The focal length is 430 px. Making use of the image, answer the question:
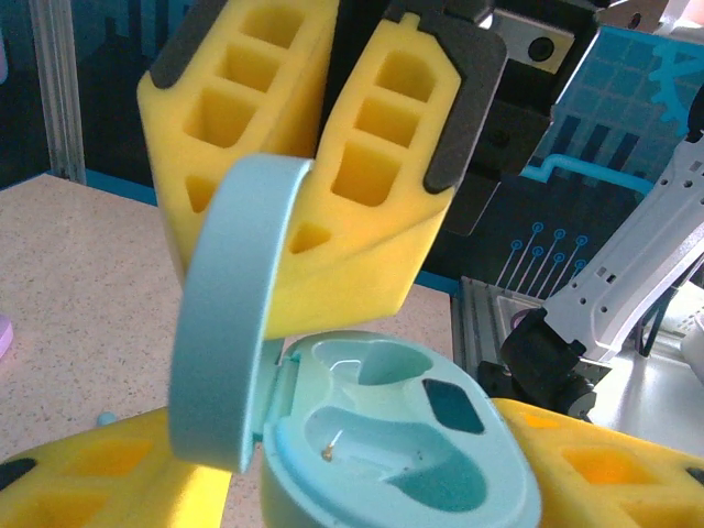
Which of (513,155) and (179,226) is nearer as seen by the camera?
(179,226)

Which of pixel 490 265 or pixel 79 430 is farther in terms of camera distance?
pixel 490 265

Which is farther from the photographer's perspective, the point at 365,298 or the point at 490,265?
the point at 490,265

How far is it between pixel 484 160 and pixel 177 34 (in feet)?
0.28

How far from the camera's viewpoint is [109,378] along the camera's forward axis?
1.358ft

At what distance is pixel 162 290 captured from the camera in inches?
21.18

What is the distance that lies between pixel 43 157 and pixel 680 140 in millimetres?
995

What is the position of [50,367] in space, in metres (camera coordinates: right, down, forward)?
(-0.290, 0.101, 0.407)

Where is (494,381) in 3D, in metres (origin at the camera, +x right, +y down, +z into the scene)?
(0.175, 0.145, 0.525)

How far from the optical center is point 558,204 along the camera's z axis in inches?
26.01

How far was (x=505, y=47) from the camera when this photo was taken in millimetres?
83

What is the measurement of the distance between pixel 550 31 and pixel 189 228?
0.321 ft

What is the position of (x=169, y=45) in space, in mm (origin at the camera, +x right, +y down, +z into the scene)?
(-33, -40, 77)

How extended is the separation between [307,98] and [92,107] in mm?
792

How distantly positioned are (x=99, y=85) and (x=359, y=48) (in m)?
0.75

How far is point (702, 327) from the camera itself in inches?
26.76

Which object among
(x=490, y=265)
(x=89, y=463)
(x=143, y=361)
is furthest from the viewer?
(x=490, y=265)

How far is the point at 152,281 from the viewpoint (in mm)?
549

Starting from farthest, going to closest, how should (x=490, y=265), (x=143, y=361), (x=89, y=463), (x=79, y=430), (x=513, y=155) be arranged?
(x=490, y=265) → (x=143, y=361) → (x=79, y=430) → (x=513, y=155) → (x=89, y=463)

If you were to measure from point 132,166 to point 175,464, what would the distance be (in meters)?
0.81

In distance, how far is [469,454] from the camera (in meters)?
0.06

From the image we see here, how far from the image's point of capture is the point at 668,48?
54.7 centimetres

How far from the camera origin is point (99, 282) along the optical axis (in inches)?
20.62
